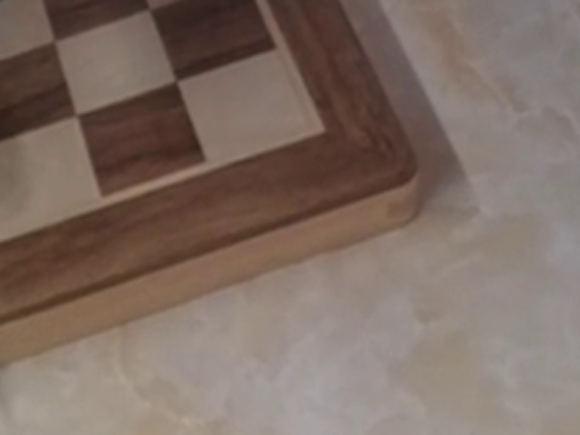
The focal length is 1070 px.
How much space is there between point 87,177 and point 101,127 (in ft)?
0.056

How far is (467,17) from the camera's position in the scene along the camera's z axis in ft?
1.130

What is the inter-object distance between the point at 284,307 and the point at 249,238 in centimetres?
2.5

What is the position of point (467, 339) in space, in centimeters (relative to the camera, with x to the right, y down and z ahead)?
(4.8, 3.3, 28.8)

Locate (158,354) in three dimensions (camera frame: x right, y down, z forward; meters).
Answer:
(-0.036, 0.038, 0.293)

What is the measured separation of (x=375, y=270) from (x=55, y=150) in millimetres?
97

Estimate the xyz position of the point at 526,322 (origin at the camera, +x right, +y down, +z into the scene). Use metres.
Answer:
(0.065, 0.029, 0.289)

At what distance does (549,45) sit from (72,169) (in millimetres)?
155

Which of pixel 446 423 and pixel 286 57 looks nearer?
pixel 446 423

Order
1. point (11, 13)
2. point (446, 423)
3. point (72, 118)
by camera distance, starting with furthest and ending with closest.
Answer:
1. point (11, 13)
2. point (72, 118)
3. point (446, 423)

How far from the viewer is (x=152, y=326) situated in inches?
11.71

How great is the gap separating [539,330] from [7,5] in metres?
0.190

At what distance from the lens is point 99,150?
29.9 cm

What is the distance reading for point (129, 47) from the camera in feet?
1.040

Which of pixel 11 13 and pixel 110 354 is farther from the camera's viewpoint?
pixel 11 13

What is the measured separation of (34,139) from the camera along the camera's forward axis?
0.994ft

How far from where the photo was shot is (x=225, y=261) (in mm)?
289

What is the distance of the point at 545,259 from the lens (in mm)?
298

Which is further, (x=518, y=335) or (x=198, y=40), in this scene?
(x=198, y=40)

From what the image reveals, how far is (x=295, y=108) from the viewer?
30.1 cm

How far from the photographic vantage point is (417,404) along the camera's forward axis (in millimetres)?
280

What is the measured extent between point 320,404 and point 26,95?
0.410 ft

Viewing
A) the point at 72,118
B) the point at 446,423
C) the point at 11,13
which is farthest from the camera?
the point at 11,13
